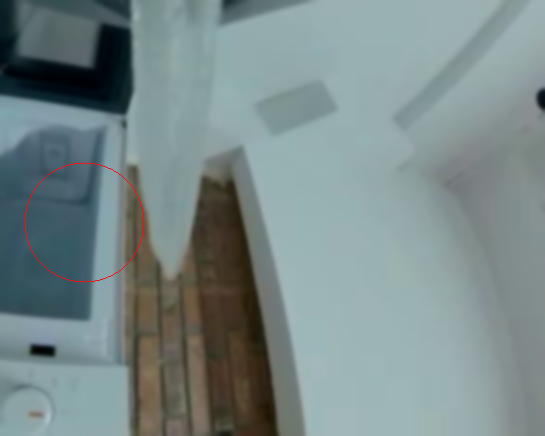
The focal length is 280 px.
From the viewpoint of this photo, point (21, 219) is 42.2 centimetres away.
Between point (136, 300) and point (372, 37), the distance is 100.3 centimetres.
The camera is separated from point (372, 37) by 81.2 centimetres.
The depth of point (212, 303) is 72.3 centimetres.
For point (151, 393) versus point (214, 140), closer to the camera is point (151, 393).
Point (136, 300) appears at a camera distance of 60.2 centimetres.
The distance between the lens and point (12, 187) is 39.2 centimetres.
